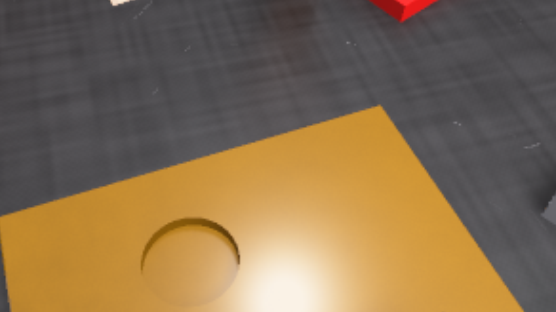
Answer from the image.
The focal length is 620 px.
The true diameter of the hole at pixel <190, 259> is 29 millimeters.
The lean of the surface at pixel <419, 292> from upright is 90°.
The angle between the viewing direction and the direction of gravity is 37°.
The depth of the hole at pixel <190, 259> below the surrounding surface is 5 millimeters.
